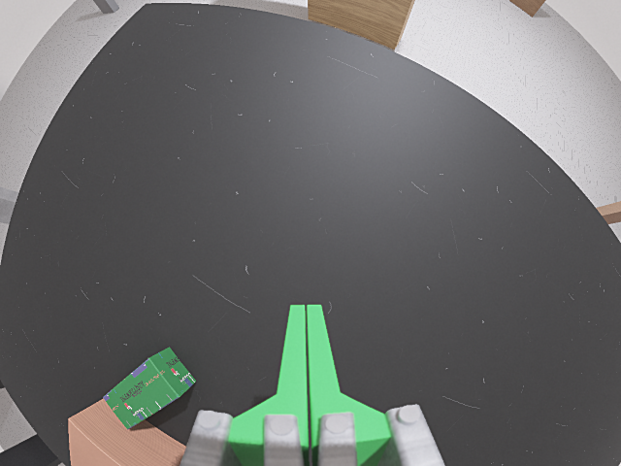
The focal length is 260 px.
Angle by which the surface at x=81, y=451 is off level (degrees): 0
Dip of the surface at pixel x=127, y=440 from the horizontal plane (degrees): 90
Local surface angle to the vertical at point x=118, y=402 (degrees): 90
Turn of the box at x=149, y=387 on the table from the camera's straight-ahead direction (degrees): 55
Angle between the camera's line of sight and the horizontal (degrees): 83
